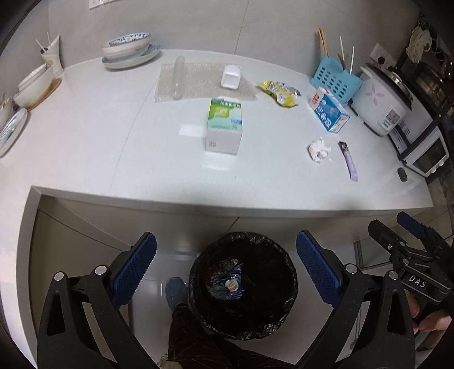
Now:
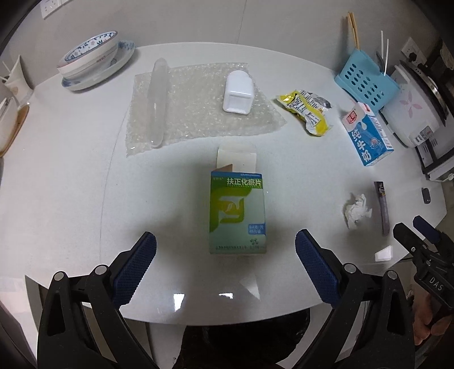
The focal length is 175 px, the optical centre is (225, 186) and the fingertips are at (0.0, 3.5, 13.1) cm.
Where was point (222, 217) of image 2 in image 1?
[215, 115]
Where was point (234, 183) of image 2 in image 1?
[224, 103]
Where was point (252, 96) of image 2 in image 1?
[239, 76]
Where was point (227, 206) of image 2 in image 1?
[219, 111]
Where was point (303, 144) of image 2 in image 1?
[275, 110]
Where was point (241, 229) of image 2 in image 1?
[226, 120]
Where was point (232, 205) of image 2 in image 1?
[222, 111]
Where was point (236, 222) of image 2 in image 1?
[224, 117]
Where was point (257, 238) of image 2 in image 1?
[236, 125]
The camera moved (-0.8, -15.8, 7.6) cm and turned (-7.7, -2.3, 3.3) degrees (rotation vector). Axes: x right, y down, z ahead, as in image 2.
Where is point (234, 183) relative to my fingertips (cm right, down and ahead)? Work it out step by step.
In image 1: (224, 103)
Lens distortion: too large to triangulate
Depth by eye ≈ 15.7 cm
Right of the camera = (x - centre x) · depth / focal length = (234 - 225) · 15.7 / 175 = 0.8 cm
Down from the camera = (y - centre y) · depth / focal length = (183 - 186) · 15.7 / 175 = -0.3 cm
Offset = (right, down, depth) - fingertips = (0.8, -0.3, 15.7) - (0.0, 3.5, 13.1) = (0.8, -3.8, 2.6) cm
Between the fingers? no
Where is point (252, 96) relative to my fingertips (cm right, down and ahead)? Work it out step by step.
In image 1: (239, 76)
Lens distortion: too large to triangulate
Depth by eye ≈ 20.8 cm
Right of the camera ≈ 3.6 cm
Down from the camera ≈ -12.0 cm
Offset = (right, down, depth) - fingertips = (3.6, -12.0, 20.8) - (0.0, 3.5, 13.1) = (3.6, -15.5, 7.7) cm
Between the fingers? no
